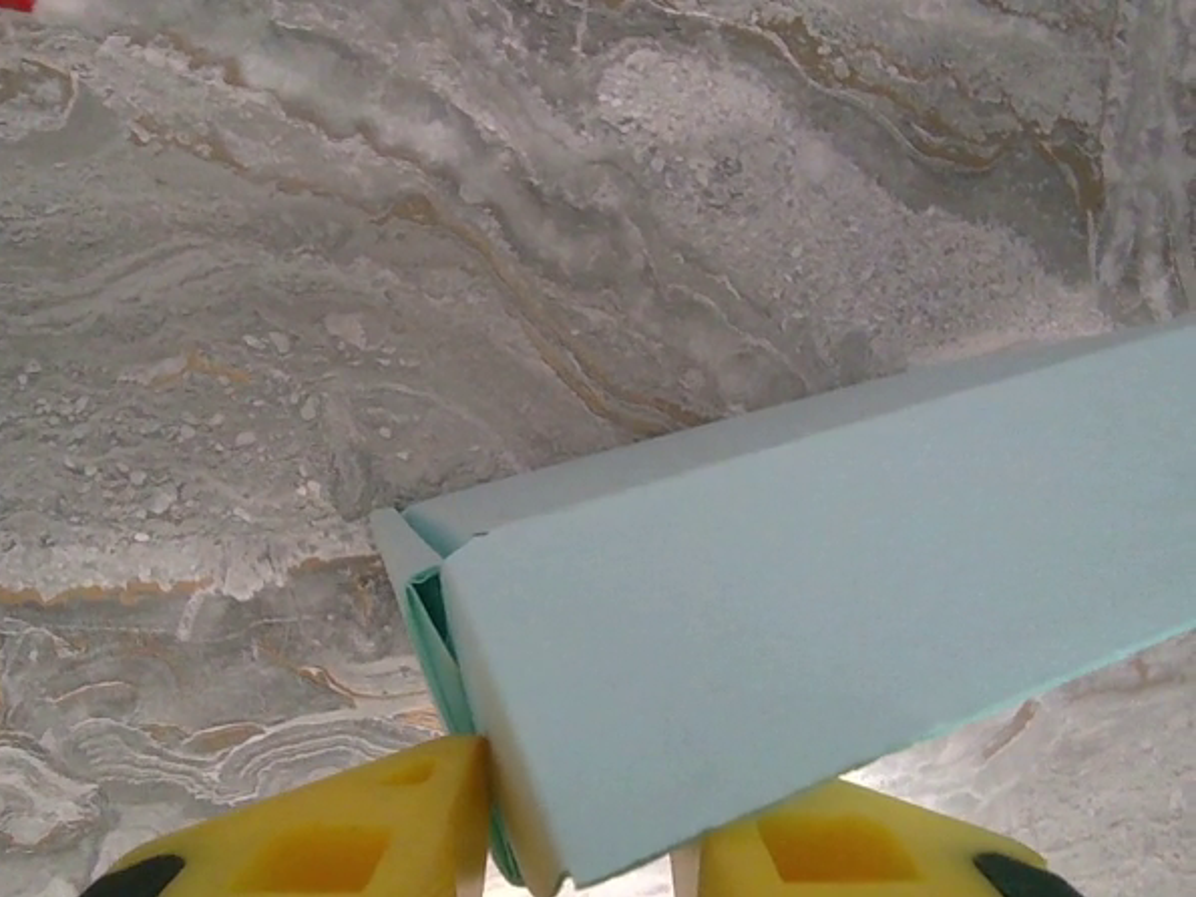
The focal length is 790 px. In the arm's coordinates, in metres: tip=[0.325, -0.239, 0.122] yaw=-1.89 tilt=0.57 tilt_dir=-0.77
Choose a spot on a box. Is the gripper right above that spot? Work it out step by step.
Box: at (815, 584)
Spot straight below the gripper: (573, 780)
Offset right in the image ≈ 0.028 m
Offset up in the image ≈ 0.023 m
Image right, in the arm's axes = (cos(yaw), sin(yaw)) = (cos(-1.89), sin(-1.89)) = (-0.314, -0.949)
Image up, in the arm's axes = (-sin(yaw), cos(yaw)) = (0.949, -0.314)
Move = offset right · image right + offset up · image up = 0.028 · (-0.314, -0.949) + 0.023 · (0.949, -0.314) = (0.013, -0.034) m
New position = tip + move = (0.325, -0.239) + (0.013, -0.034) = (0.338, -0.273) m
Distance to move = √(0.013² + (-0.034)²) = 0.036 m
Lined up (within 0.02 m)? 0.036 ≥ 0.02, so no
